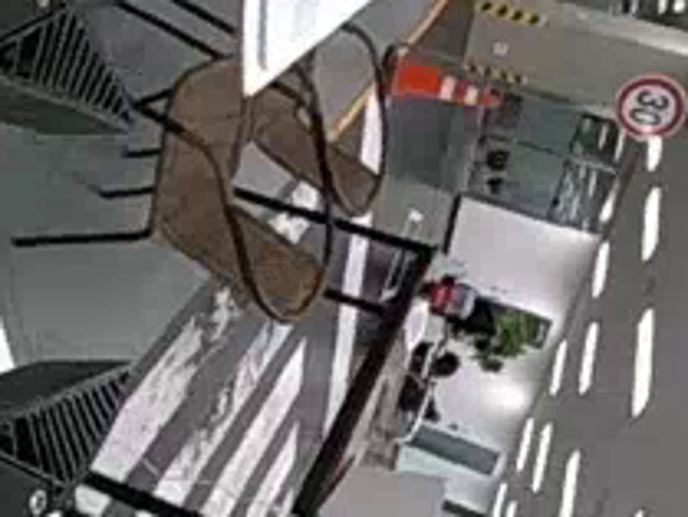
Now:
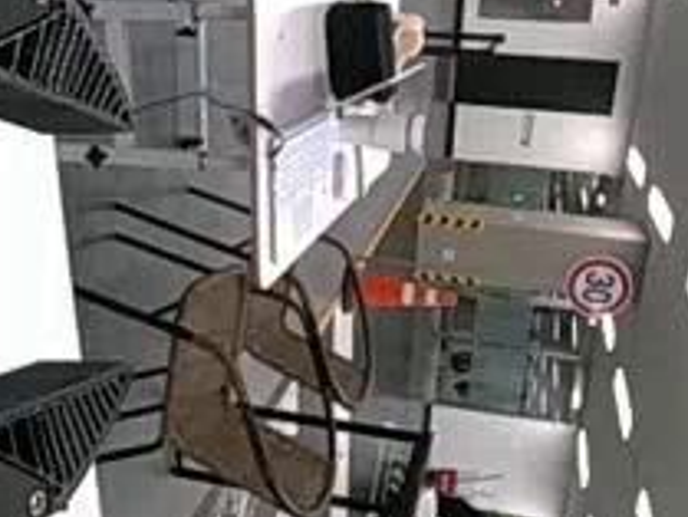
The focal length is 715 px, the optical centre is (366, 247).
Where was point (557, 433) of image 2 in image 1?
[581, 241]
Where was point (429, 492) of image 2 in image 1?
[422, 304]
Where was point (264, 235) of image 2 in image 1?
[252, 35]
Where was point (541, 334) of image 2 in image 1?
[587, 138]
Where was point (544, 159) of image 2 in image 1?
out of view
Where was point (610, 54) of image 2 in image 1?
out of view
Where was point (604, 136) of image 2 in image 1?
out of view
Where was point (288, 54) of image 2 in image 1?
out of view
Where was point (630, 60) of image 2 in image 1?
out of view
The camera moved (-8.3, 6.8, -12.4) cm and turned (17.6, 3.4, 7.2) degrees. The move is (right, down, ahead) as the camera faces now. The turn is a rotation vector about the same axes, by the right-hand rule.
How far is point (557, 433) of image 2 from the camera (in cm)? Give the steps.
In image 1: (581, 241)
Lens distortion: small
With the camera's turn undone = (581, 241) rotated by (-17.6, -3.4, -7.2) degrees = (554, 439)
Parallax in y = 439 - 433 = 6 px, too small to triangulate
Depth by eye ≈ 1129.3 cm
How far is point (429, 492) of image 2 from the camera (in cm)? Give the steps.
In image 1: (422, 304)
Lens distortion: small
With the camera's turn undone = (422, 304) rotated by (-17.6, -3.4, -7.2) degrees = (404, 531)
Parallax in y = 531 - 492 = 39 px
Pixels from centre = 531 - 247 = 284 px
Depth = (focal length × move down - pixels from centre × move ahead) / parallax = (715 × 6.8 - 284 × (-12.4)) / 39 = (4862 - (-3521.6)) / 39 = 8383.6 / 39 = 215.0 cm
